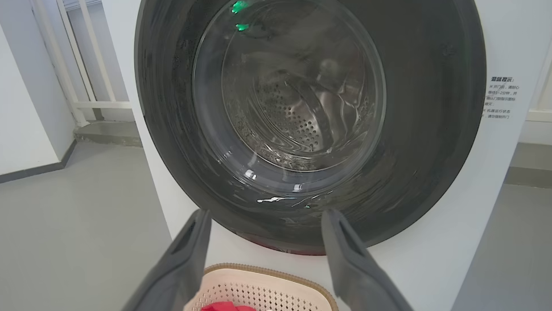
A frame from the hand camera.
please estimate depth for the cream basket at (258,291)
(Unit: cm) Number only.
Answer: 53.5
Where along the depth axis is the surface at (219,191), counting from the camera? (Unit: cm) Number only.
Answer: 47.2
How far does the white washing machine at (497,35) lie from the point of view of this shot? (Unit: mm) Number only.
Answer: 292
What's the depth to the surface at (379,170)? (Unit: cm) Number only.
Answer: 36.6
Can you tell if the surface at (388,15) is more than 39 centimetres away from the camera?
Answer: no
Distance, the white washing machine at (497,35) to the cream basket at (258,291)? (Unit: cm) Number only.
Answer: 52.5
